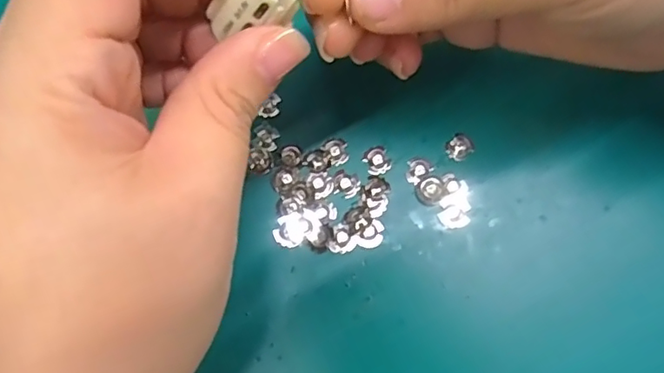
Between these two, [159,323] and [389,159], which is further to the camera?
[389,159]

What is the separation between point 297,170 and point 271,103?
0.095ft

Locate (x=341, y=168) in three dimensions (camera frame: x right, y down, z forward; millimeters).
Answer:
(4, -7, 208)

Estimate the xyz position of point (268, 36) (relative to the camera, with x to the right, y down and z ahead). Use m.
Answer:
(-0.015, -0.036, 0.137)

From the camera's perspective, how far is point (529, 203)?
25.5cm

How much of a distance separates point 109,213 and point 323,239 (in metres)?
0.103

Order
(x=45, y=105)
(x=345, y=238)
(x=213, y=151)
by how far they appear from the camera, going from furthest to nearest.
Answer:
(x=345, y=238) > (x=213, y=151) > (x=45, y=105)

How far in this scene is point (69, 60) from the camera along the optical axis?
0.104 metres

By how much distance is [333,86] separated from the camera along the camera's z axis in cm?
21.7

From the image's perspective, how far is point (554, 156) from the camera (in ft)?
0.777

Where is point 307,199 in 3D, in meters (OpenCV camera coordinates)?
(-0.009, 0.005, 0.204)

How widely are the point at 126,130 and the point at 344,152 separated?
10.6 cm

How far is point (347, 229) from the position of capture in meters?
0.201

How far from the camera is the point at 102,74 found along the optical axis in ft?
0.354

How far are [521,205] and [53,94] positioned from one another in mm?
207

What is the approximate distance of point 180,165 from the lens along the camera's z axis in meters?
0.119

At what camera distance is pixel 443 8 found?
0.141 m

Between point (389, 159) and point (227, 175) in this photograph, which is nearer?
point (227, 175)

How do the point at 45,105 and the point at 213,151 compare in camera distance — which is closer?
the point at 45,105

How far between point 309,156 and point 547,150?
99 millimetres

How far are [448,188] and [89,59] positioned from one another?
136 mm

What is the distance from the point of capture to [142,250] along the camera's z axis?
107mm

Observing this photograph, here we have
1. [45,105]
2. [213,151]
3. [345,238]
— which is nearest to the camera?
[45,105]
